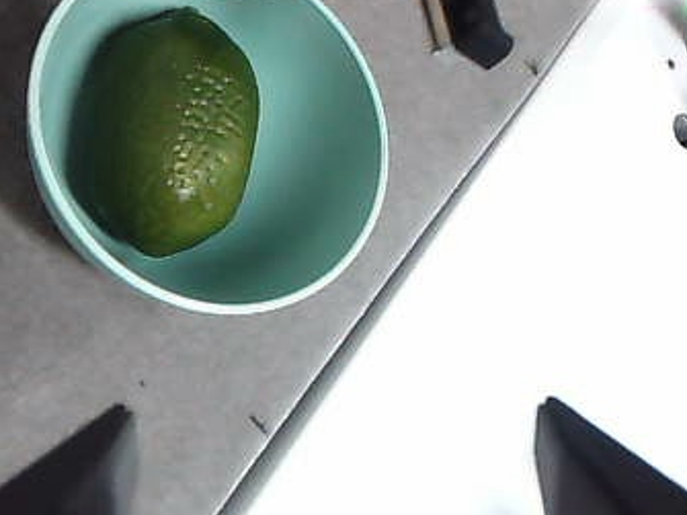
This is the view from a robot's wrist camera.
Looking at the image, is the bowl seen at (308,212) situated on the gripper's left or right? Left, I think.
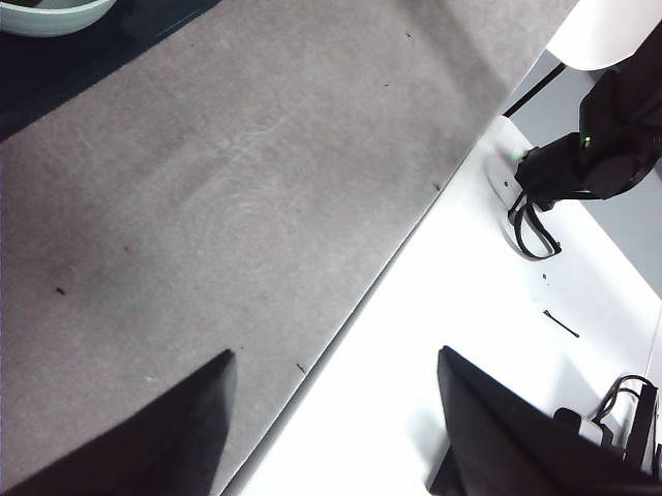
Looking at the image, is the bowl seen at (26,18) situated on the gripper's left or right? Left, I think.
